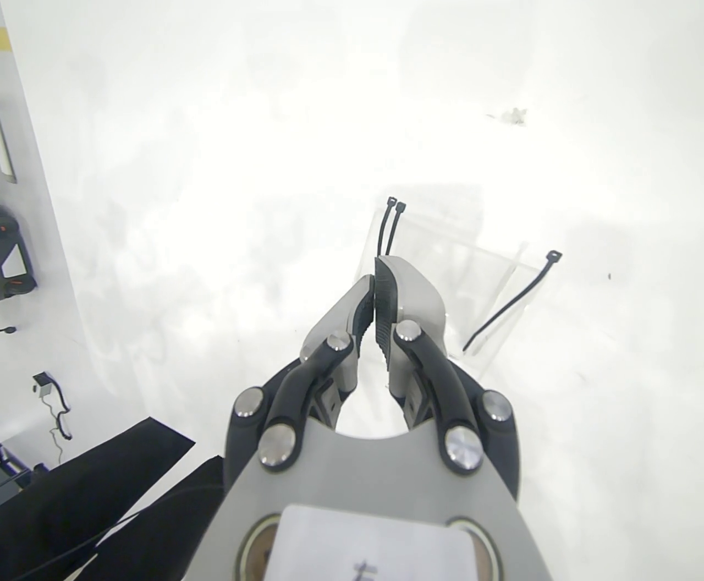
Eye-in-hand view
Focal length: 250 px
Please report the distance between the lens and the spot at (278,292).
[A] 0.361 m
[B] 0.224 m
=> [B]
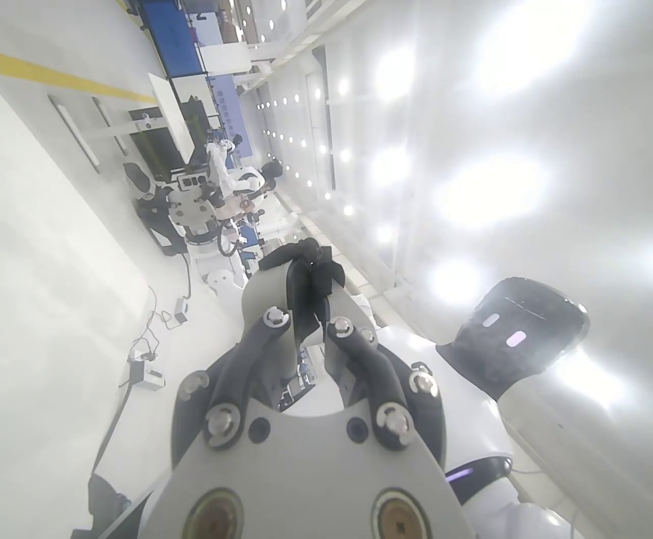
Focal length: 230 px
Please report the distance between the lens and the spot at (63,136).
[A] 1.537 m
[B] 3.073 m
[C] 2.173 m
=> [A]
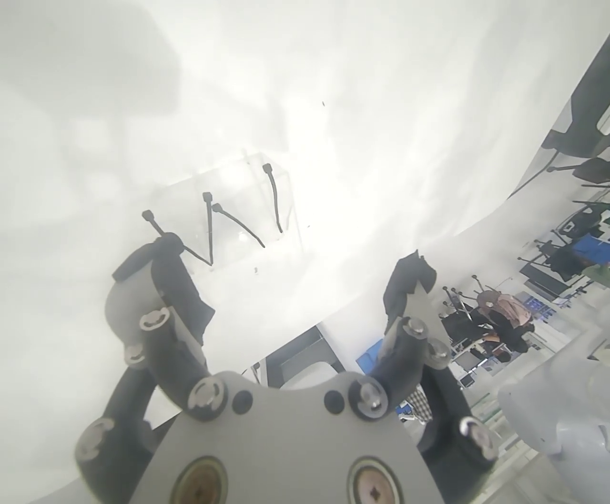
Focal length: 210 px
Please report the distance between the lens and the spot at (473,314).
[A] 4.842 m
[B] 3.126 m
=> [B]
